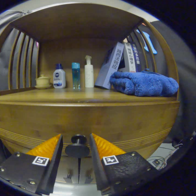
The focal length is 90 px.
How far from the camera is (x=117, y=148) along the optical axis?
93mm

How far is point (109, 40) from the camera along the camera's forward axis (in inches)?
18.23

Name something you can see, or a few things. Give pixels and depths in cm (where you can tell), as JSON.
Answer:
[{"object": "blue towel", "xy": [144, 84], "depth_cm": 16.0}, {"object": "black round drawer knob", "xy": [77, 148], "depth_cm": 10.7}, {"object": "Nivea bottle", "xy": [58, 76], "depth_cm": 37.3}, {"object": "countertop", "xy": [75, 95]}]

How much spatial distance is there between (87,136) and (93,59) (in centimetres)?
46.3

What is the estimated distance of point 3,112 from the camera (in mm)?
105

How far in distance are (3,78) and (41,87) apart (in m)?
0.353

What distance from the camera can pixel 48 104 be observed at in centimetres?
12.4

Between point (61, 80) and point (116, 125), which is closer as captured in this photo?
point (116, 125)

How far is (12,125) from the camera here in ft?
0.373

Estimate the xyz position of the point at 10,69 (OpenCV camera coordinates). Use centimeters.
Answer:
(-30.3, -13.1, 18.8)

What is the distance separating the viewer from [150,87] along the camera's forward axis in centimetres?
16.1

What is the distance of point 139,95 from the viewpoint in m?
0.168

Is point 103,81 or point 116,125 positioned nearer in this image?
point 116,125

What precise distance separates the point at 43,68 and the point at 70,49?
21.4 centimetres

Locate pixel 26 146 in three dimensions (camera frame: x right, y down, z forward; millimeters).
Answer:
(-155, 131, 125)

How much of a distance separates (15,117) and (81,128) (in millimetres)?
136

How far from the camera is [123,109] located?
0.141 metres
